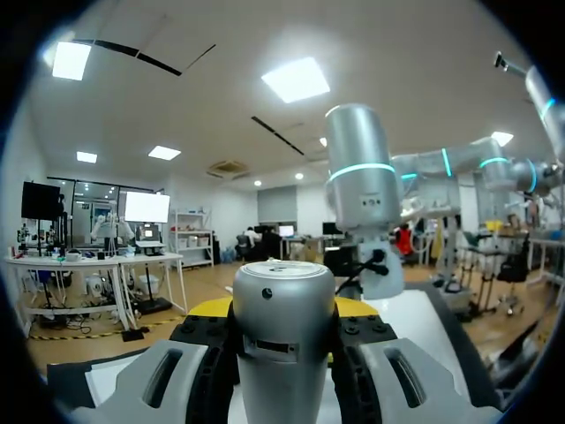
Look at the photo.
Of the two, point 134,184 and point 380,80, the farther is point 134,184.
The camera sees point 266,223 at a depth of 5.84 m.
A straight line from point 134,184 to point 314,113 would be 5.12 m long.
